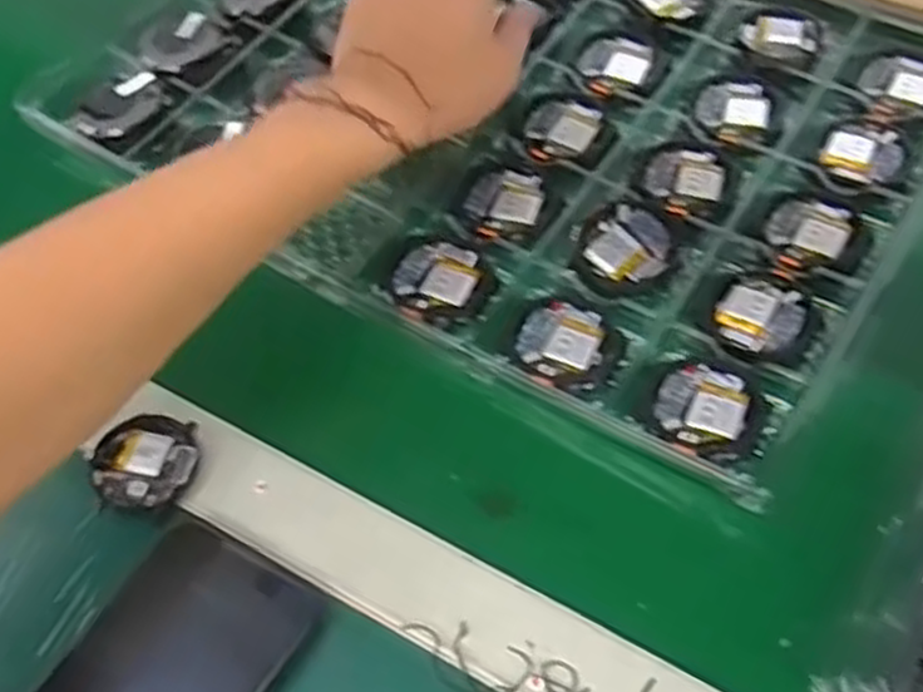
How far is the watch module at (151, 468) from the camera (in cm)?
38.1
